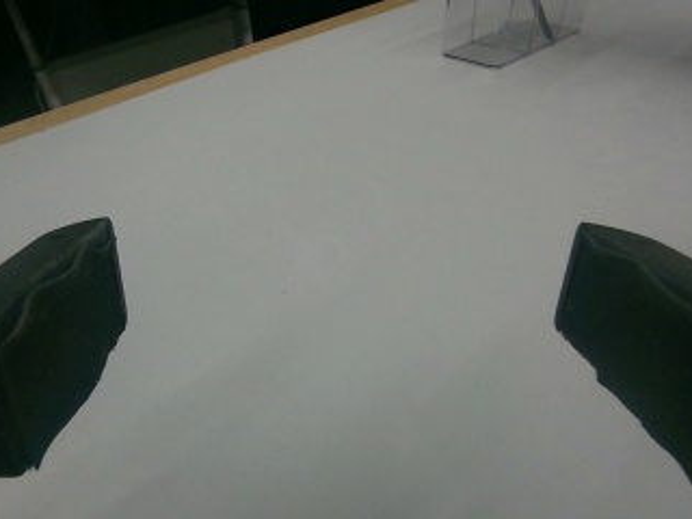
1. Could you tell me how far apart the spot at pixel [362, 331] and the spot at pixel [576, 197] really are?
5.7 inches
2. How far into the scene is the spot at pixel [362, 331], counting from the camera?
7.7 inches
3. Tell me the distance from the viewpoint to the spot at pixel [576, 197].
10.2 inches
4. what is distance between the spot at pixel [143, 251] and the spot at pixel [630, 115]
12.6 inches
